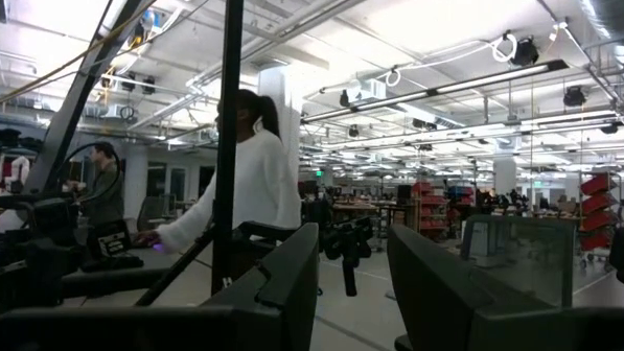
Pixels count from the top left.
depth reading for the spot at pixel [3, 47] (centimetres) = 423
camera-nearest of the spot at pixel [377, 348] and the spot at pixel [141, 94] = spot at pixel [377, 348]
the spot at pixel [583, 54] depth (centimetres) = 341
